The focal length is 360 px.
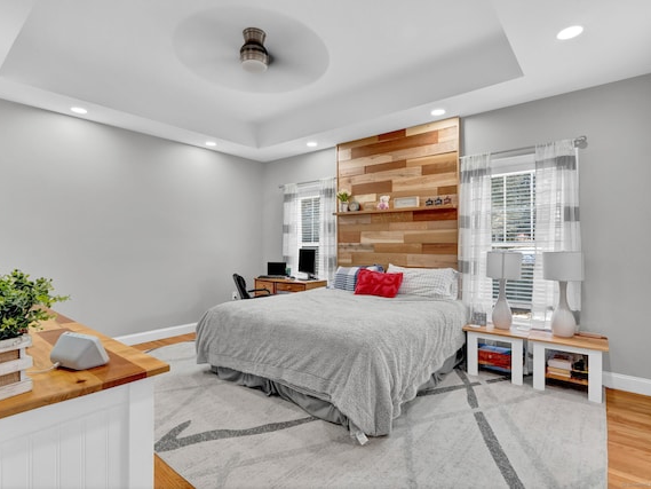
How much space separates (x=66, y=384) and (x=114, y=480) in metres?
0.35

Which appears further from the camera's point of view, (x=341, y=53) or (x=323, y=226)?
(x=323, y=226)

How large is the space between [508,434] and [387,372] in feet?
2.94

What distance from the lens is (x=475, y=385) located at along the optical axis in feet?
10.6

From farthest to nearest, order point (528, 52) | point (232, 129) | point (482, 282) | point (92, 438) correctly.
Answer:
point (232, 129), point (482, 282), point (528, 52), point (92, 438)

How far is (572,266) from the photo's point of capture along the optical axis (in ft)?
10.2

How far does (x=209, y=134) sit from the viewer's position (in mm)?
4654

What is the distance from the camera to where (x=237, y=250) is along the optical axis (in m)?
5.71

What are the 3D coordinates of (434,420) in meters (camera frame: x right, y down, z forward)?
(0.76, 1.24, 2.57)

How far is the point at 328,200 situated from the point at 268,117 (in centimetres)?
143

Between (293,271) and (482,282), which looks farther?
(293,271)

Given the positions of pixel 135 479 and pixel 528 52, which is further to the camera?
pixel 528 52

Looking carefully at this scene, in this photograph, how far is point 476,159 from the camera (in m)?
3.94

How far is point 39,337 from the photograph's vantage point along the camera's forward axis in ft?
5.11

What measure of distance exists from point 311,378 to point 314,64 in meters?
2.77

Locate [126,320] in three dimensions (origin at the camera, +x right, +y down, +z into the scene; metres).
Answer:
(-2.45, 0.93, 4.37)

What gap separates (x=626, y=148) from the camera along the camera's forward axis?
321cm

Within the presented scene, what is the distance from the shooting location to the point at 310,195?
560cm

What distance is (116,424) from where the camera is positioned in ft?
3.75

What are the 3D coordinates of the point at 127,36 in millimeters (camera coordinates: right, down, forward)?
(-1674, -1759, 3001)

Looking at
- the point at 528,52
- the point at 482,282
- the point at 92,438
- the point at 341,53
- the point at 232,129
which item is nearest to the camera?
the point at 92,438

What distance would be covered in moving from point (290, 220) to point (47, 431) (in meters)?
4.77

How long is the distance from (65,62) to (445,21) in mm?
3447
